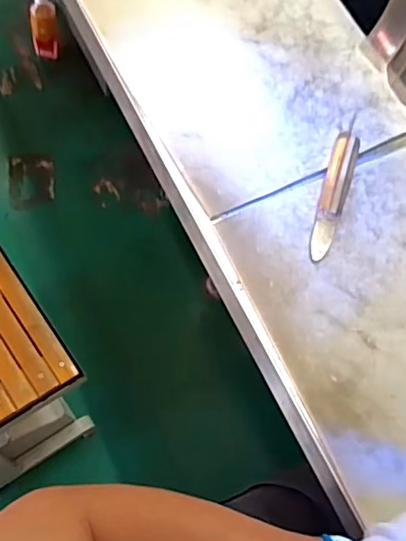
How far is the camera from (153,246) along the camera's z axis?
1400 millimetres

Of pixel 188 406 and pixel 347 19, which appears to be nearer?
pixel 347 19

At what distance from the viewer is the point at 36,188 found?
1.509m

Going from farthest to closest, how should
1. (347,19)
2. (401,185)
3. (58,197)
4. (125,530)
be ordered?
(58,197) → (347,19) → (401,185) → (125,530)

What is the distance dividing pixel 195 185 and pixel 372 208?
0.201 m

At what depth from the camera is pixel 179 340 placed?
1292 millimetres

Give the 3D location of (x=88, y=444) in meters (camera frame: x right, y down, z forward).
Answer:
(-0.261, 0.397, 1.203)

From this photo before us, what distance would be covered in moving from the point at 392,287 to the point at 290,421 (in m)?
0.183

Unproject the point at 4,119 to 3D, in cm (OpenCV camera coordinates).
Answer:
(-56.3, -41.8, 158.5)

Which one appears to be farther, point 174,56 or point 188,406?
point 188,406

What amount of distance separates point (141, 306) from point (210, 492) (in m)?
0.457

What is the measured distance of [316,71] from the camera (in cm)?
73.5

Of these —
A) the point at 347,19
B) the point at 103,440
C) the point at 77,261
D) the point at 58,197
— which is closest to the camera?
the point at 347,19

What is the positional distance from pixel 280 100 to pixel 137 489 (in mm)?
499

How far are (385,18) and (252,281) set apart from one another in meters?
0.372

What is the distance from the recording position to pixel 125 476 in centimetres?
120.0

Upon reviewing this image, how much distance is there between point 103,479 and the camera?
3.894 ft

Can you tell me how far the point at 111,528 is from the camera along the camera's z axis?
0.387 m

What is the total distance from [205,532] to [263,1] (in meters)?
0.660

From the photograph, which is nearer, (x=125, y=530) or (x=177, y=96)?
(x=125, y=530)

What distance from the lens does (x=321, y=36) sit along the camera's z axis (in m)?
0.762

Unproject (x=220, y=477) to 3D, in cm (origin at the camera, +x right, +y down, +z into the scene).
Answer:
(3.9, 47.4, 121.8)

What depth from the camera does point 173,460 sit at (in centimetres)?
123.2
